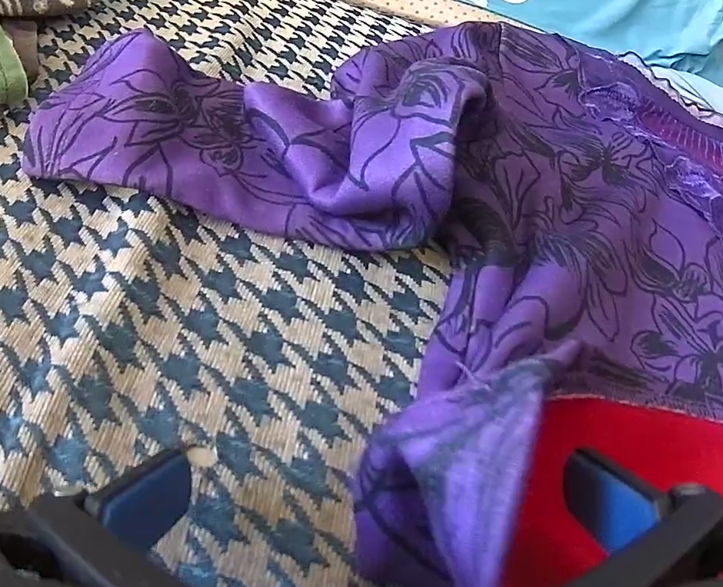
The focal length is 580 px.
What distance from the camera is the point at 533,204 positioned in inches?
11.34

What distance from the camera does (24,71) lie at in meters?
0.24

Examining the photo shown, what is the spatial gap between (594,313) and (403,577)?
13.9 centimetres

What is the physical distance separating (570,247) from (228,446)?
161 millimetres

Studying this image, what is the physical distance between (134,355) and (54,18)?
28.7 centimetres

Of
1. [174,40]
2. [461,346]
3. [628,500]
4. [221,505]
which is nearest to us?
[628,500]

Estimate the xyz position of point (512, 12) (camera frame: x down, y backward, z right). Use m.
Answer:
(-0.257, -0.464, 0.135)

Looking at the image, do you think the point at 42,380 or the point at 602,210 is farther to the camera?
the point at 602,210

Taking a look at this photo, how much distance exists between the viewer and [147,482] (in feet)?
0.38

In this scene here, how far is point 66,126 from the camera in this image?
21.8 cm

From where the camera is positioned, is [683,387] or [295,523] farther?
[683,387]

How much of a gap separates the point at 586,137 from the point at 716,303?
0.14 m

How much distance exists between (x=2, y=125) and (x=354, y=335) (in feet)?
0.69

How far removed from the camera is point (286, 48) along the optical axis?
1.173ft

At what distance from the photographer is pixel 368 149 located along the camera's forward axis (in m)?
0.23

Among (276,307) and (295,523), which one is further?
(276,307)

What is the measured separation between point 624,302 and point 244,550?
0.20m

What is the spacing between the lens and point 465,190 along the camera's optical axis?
272 millimetres

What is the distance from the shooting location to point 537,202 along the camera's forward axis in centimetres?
28.8

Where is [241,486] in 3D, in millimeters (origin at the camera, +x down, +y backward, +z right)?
(59, -165, -37)

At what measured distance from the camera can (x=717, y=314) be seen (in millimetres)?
278

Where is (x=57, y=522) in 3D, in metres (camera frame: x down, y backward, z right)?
(0.037, -0.079, -0.051)

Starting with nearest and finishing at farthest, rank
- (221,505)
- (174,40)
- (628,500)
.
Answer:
(628,500), (221,505), (174,40)
